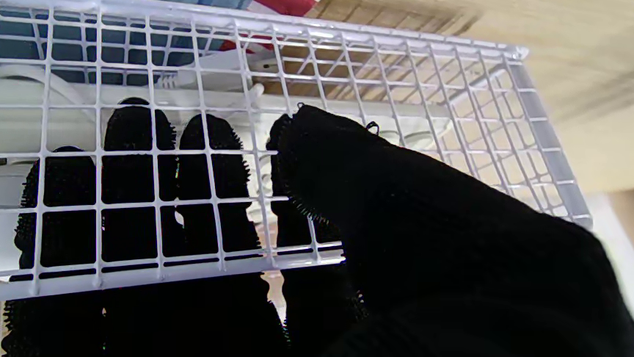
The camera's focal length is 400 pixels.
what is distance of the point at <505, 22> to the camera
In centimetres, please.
19.2 cm

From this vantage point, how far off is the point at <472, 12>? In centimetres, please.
17.8 cm

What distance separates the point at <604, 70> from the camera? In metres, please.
0.275 m

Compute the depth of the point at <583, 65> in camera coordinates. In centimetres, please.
26.0 cm

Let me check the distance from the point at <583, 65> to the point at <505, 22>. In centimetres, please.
10.1 cm

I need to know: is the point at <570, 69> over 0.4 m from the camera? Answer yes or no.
No

